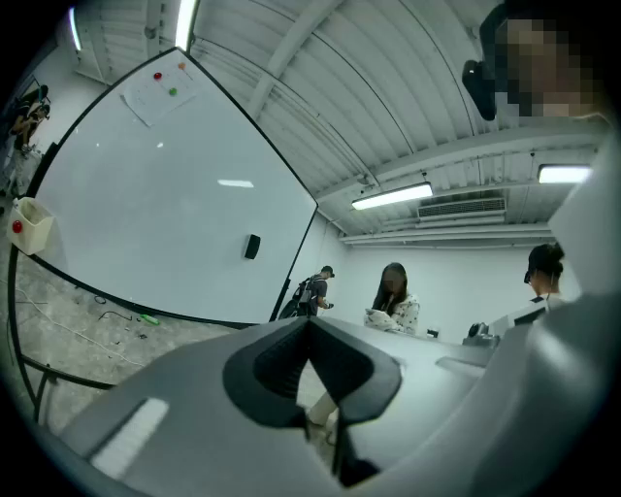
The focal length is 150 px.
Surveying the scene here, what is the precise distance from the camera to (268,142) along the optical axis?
1.816 feet

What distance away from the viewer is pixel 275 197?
652 mm

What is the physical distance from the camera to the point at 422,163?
117.2 centimetres

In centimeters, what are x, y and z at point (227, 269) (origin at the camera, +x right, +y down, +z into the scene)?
(-32.2, 8.5, 52.6)

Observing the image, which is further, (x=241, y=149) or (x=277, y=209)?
(x=277, y=209)

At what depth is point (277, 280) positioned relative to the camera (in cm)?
75.2

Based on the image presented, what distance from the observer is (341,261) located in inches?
128.75

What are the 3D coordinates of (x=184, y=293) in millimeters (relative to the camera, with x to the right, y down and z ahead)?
(-429, 158, 401)

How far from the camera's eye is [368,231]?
10.466 ft

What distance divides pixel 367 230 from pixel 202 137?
3285 millimetres

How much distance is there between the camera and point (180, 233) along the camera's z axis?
14.58 inches

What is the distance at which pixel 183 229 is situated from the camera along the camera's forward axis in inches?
14.80

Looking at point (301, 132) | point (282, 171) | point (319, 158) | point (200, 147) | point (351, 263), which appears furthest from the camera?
point (351, 263)

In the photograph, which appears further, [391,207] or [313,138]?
[391,207]

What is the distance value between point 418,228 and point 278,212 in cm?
230.9

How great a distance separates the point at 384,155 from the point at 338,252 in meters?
2.156

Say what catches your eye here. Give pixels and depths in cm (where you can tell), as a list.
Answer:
- eraser (251, 247): 58.8 cm
- board (146, 214)

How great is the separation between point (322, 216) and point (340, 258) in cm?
101.9
